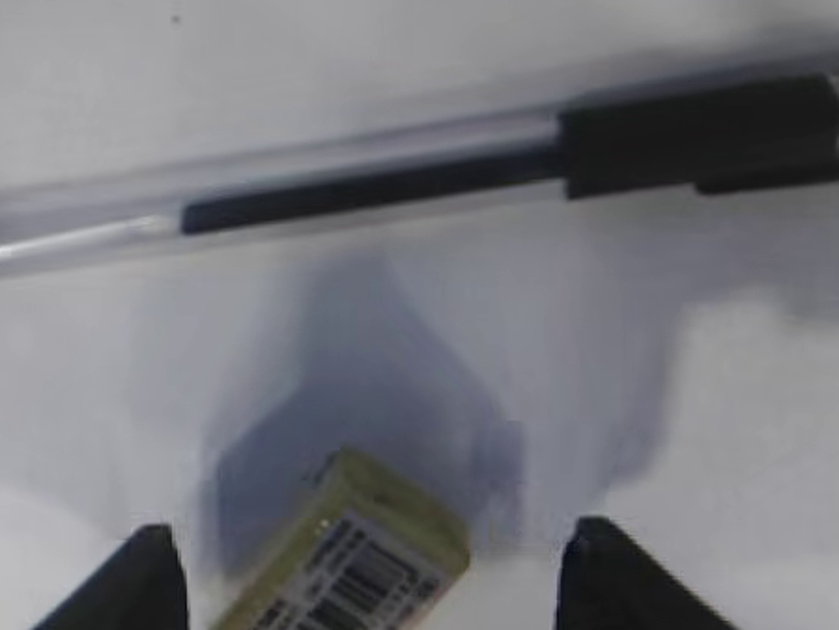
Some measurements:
In the wrist view, how should the gripper be shifted to sit in line with the small yellow eraser seen at (339, 610)? Tell me briefly. Go 0.3 cm to the left and 0.7 cm down.
Along the viewing direction, how far away is the small yellow eraser seen at (339, 610)? Tell me briefly. The camera is 12.1 cm from the small yellow eraser seen at (339, 610).
